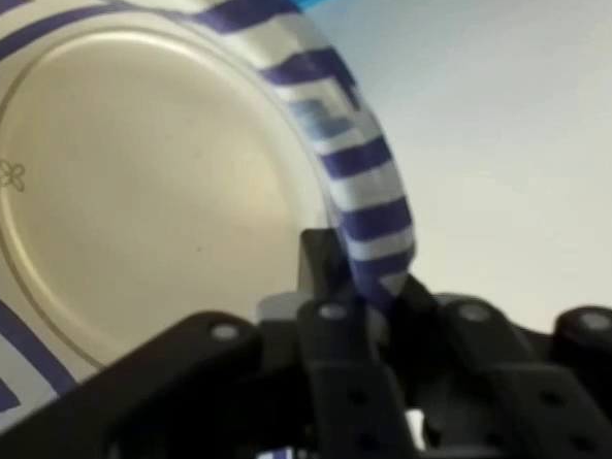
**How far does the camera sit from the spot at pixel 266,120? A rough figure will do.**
195 millimeters.

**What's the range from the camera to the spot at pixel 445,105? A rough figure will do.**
331 millimeters.

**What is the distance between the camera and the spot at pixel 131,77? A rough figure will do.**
199 millimeters.

